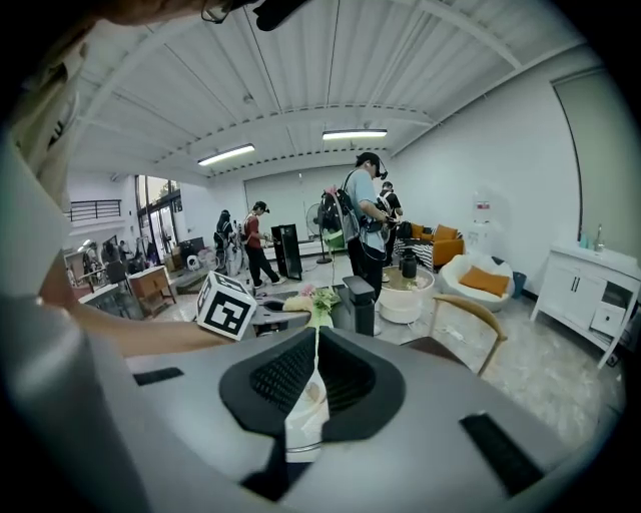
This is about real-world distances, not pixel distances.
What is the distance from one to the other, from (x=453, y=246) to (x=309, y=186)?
145.49 inches

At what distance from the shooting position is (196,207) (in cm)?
386.5

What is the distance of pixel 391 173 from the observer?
3.88 meters

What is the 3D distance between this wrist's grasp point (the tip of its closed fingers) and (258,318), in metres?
0.16

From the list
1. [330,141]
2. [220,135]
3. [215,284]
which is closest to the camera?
[215,284]

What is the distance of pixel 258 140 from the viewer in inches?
99.88

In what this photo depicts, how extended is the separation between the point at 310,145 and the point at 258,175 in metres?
1.69

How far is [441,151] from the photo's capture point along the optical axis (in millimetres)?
2105

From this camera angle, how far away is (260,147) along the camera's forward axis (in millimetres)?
2857

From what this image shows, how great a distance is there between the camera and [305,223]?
4.37 meters

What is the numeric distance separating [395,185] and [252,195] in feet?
13.71

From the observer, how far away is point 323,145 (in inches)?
129.58

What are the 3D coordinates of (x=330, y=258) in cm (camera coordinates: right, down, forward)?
(20.7, 12.0, 395.2)

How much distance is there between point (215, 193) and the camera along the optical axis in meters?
3.86

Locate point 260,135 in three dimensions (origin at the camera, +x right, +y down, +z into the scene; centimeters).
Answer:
(-118.2, -227.4, 237.2)

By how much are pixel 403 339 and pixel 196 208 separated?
5830 millimetres

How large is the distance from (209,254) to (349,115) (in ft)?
14.99

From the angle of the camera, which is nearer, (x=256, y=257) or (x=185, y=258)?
(x=256, y=257)

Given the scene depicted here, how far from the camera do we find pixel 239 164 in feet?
11.48

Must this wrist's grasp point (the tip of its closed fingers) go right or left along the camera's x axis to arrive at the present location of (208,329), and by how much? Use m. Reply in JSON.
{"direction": "left", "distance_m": 0.157}

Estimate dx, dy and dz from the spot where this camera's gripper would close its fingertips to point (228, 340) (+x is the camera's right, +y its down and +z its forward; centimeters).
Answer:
(-13.0, 7.4, 7.7)

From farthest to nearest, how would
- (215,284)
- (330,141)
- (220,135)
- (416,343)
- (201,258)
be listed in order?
(201,258)
(330,141)
(220,135)
(416,343)
(215,284)

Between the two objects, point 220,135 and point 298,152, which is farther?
point 298,152

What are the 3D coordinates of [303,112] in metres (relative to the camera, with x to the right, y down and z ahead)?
(-0.288, -2.237, 1.881)

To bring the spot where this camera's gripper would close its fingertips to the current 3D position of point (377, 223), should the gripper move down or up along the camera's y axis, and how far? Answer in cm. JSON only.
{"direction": "up", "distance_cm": 26.2}

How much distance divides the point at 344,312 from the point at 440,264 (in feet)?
8.45

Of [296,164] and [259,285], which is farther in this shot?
[296,164]
